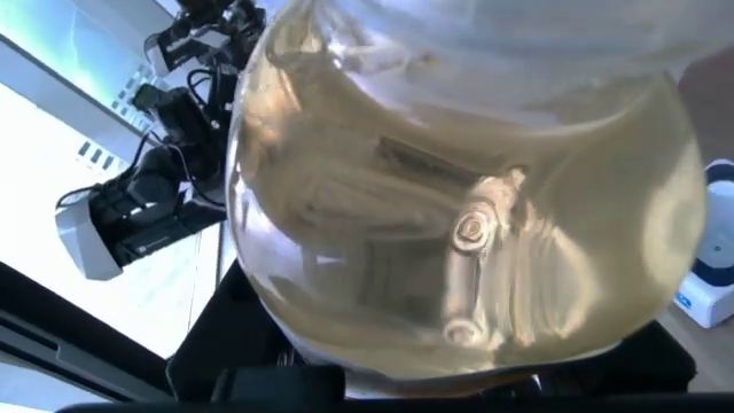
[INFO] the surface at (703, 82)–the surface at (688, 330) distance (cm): 32.3
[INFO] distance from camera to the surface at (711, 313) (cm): 30.1
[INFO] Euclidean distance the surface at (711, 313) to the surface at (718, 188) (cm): 10.6
